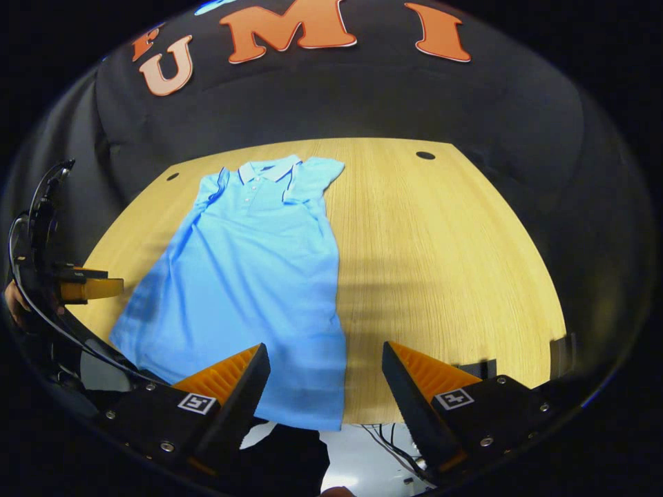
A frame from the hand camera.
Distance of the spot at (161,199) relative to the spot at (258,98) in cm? 44.0
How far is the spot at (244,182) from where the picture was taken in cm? 45.4
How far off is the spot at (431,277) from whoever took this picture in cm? 25.8
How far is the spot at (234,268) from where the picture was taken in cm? 28.4
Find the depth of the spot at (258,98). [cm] 47.7
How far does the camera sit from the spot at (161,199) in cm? 48.9
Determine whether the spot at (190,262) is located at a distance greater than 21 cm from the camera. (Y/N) Y
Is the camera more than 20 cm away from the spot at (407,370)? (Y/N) N
